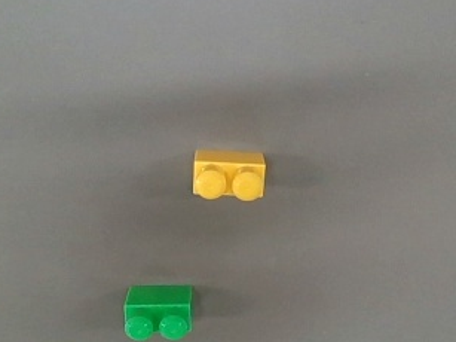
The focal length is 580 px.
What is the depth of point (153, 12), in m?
0.49
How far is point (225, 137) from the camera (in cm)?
53.3
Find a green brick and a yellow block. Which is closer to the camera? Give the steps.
Green brick: pixel (155, 310), depth ≈ 54.6 cm
Yellow block: pixel (220, 173), depth ≈ 49.0 cm
Depths: 49.0 < 54.6
Closer to the camera: yellow block
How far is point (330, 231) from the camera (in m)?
0.57
